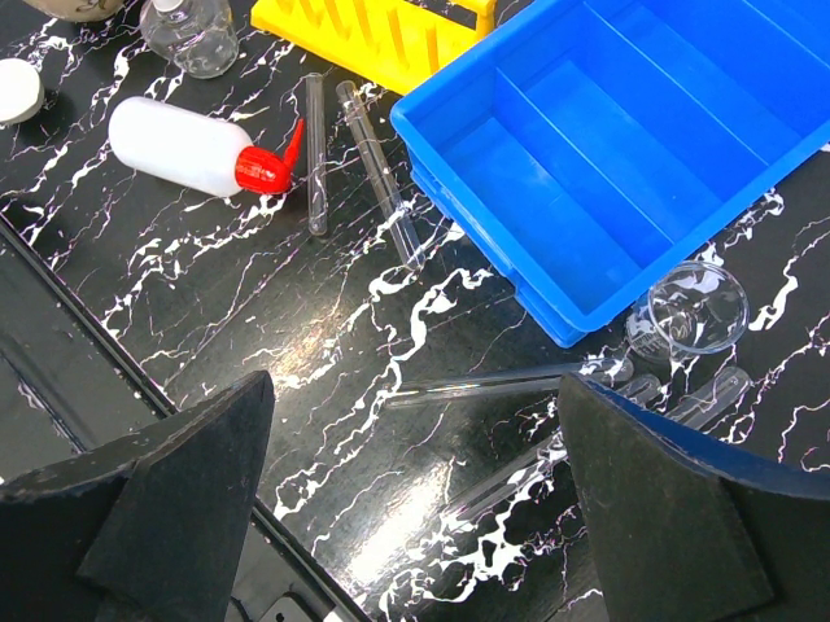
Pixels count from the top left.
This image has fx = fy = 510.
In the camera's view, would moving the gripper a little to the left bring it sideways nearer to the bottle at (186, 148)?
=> yes
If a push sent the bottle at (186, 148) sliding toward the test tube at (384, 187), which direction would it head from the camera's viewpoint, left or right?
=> right
